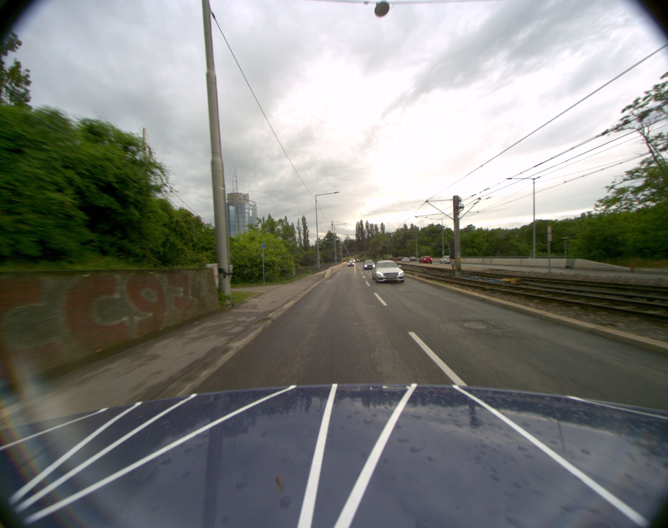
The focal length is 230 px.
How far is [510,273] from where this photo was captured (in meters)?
18.8

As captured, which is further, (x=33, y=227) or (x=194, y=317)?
(x=194, y=317)

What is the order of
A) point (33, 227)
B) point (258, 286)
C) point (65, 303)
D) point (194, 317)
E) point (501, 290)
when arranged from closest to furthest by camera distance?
point (65, 303), point (33, 227), point (194, 317), point (501, 290), point (258, 286)

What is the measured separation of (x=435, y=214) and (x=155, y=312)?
63.2 ft

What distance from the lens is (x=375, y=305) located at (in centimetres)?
842

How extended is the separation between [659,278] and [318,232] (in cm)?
2831

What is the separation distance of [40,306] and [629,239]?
38028 mm

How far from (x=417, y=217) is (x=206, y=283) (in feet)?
55.6

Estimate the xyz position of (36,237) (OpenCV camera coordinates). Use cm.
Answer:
(-499, -48, 391)

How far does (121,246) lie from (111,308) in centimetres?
340

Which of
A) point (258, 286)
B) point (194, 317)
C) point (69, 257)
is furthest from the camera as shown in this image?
point (258, 286)

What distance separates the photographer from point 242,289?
1445cm

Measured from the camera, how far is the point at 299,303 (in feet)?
31.6

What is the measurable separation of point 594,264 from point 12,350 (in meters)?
31.0

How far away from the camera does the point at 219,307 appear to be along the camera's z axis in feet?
25.6

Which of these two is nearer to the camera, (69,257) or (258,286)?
(69,257)

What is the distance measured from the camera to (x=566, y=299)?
8.52m

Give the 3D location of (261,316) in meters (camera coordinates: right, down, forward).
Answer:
(-2.27, 1.53, 7.21)

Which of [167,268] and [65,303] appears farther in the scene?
[167,268]

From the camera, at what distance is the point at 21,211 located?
3.87 m

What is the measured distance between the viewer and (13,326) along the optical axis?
2.84 m

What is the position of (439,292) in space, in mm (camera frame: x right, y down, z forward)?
(4690, 1179, 10590)

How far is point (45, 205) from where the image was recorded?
156 inches
